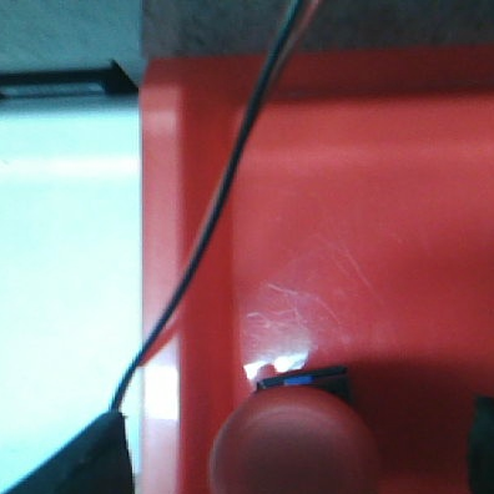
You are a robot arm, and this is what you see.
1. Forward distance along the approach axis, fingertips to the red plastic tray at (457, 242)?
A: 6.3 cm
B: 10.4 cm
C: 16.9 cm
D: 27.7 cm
B
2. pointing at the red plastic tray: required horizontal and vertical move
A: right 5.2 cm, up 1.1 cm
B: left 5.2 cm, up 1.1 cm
A
